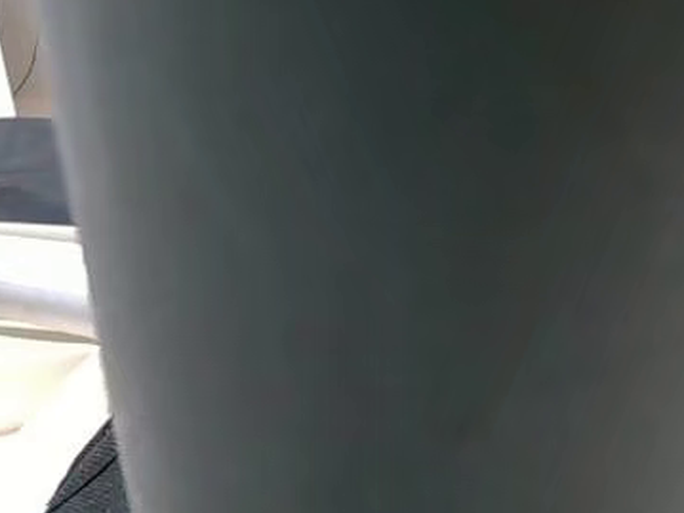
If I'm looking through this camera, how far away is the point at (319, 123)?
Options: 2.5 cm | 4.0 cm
4.0 cm

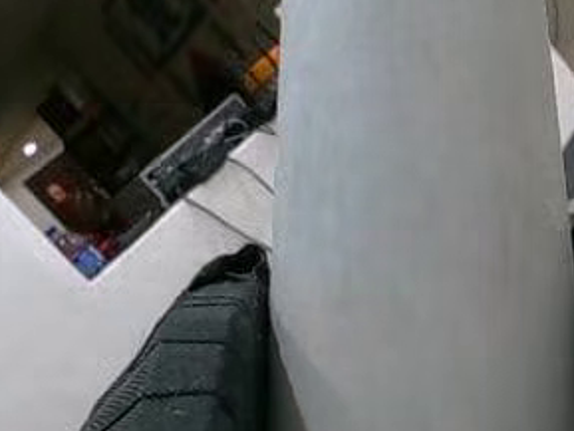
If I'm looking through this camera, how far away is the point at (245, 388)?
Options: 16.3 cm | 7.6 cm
7.6 cm

